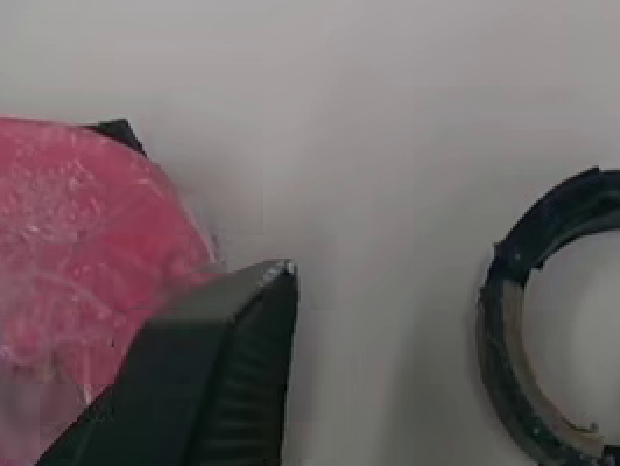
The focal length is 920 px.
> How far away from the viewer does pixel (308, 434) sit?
About 12.4 centimeters.
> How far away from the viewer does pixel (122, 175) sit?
About 12.0 centimeters.
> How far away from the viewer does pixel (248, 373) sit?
About 8.7 centimeters.
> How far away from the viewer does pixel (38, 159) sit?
About 12.1 centimeters.
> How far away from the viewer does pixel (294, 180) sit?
About 13.9 centimeters.
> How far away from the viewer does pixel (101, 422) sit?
About 7.0 centimeters.
